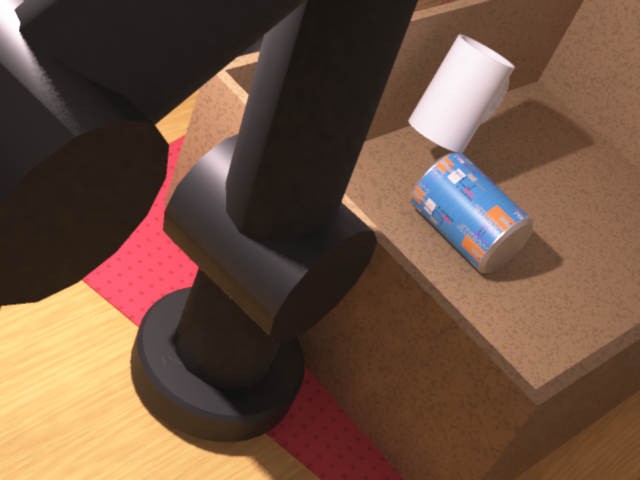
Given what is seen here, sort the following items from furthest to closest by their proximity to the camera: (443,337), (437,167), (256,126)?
(437,167) → (443,337) → (256,126)

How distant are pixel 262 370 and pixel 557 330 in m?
0.36

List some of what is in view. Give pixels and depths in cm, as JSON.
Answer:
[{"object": "mug", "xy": [462, 94], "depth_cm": 112.8}]

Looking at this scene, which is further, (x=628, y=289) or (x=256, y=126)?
(x=628, y=289)

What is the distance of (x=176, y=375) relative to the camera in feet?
2.96

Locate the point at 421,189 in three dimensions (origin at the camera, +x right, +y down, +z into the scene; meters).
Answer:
(0.103, -0.051, 1.148)

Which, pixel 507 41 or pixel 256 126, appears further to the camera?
pixel 507 41

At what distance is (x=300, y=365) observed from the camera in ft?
3.12

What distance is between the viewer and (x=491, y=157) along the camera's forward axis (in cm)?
130.1

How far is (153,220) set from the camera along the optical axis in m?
1.06

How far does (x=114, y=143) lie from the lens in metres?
0.50

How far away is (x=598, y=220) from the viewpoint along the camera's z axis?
1.28 metres

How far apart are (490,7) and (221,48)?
73.4 centimetres

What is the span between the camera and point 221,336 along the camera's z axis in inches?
34.15

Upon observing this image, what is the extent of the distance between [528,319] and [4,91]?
746 mm

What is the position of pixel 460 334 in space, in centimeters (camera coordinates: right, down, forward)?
(10.5, 7.0, 84.7)

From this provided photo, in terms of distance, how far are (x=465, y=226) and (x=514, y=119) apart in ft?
0.97

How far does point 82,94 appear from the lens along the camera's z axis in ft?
1.61
